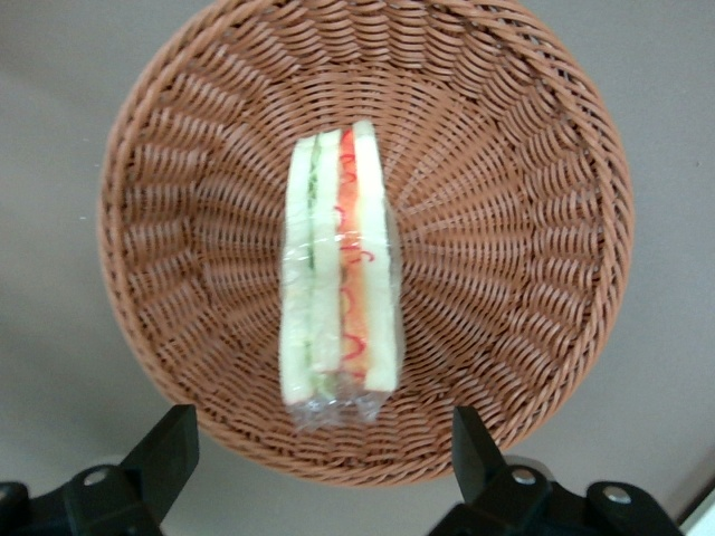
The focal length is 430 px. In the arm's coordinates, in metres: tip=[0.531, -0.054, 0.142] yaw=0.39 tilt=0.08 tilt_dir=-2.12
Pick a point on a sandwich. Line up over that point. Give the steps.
Sandwich: at (339, 268)
Spot straight below the gripper: (332, 397)
Offset right in the picture ≈ 0.001 m
Offset up in the picture ≈ 0.047 m
Picture right, in the arm's axes = (cos(yaw), sin(yaw)) = (cos(0.39), sin(0.39)) = (0.925, 0.380)
Picture up, in the arm's axes = (-sin(yaw), cos(yaw)) = (-0.380, 0.925)
Move = offset right × picture right + offset up × picture up = 0.001 × (0.925, 0.380) + 0.047 × (-0.380, 0.925) = (-0.017, 0.044) m
Target = tip + move = (0.531, -0.054) + (-0.017, 0.044) = (0.514, -0.010) m
Length of the move = √((-0.017)² + 0.044²) = 0.047 m
Lined up to begin with (within 0.02 m)? 0.047 ≥ 0.02, so no
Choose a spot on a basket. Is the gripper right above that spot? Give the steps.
Basket: at (536, 223)
Spot straight below the gripper: (332, 397)
Offset right in the picture ≈ 0.115 m
Offset up in the picture ≈ 0.059 m
Picture right, in the arm's axes = (cos(yaw), sin(yaw)) = (cos(0.39), sin(0.39)) = (0.925, 0.380)
Picture up, in the arm's axes = (-sin(yaw), cos(yaw)) = (-0.380, 0.925)
Move = offset right × picture right + offset up × picture up = 0.115 × (0.925, 0.380) + 0.059 × (-0.380, 0.925) = (0.084, 0.098) m
Target = tip + move = (0.531, -0.054) + (0.084, 0.098) = (0.615, 0.044) m
Length of the move = √(0.084² + 0.098²) = 0.129 m
Lined up (within 0.02 m)? 0.129 ≥ 0.02, so no
